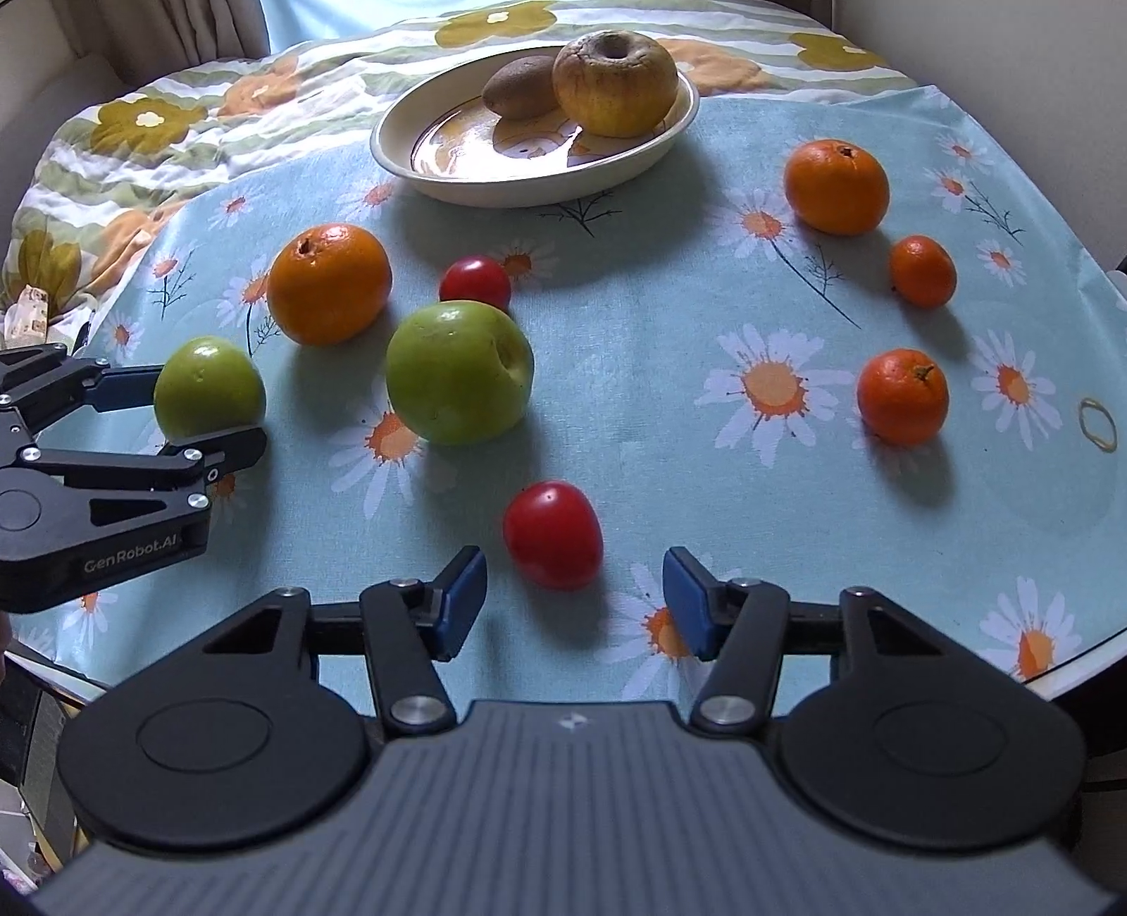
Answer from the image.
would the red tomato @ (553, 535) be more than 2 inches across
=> no
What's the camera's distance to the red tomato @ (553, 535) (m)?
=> 0.159 metres
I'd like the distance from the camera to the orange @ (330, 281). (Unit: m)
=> 0.203 metres
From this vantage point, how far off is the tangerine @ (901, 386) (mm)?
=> 167 millimetres
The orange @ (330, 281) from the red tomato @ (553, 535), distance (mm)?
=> 144 millimetres
